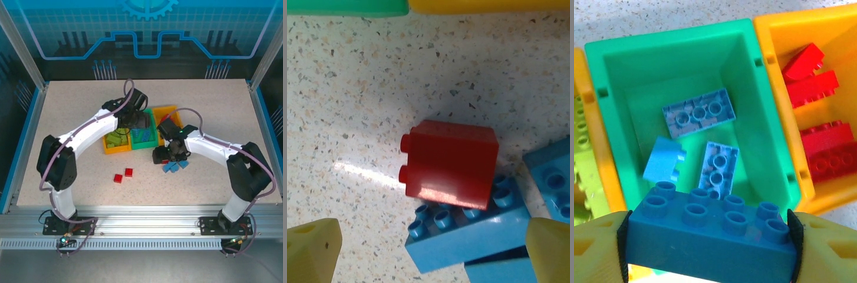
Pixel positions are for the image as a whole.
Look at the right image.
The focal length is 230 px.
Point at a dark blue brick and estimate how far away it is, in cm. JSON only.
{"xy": [710, 227], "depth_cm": 8.1}
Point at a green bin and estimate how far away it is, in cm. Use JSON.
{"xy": [666, 41], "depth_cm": 15.9}
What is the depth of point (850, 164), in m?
0.240
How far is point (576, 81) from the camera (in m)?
0.149
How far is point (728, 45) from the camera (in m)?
0.186
